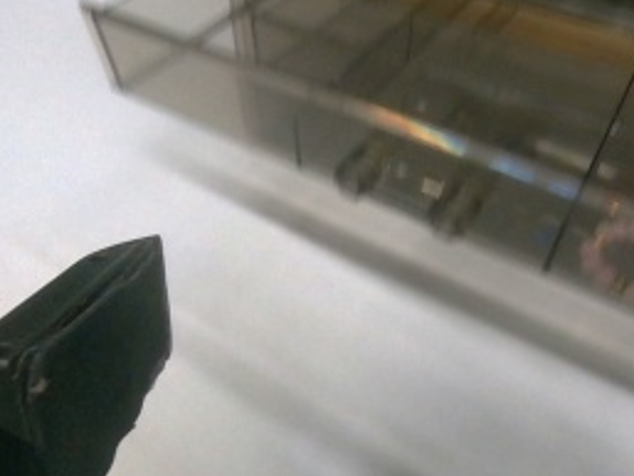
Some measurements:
1. Relative to the camera, is the spot at (279, 408) farther off than the spot at (28, 151)? Yes or no?
No
2. I'd like to know the distance between the spot at (67, 420) and the spot at (252, 198).
7.4 inches
3. Please tell me the depth of the spot at (67, 420) as seen from the camera.
2.5 inches
4. How far are the spot at (191, 464) and the spot at (176, 220) from each other?
4.2 inches
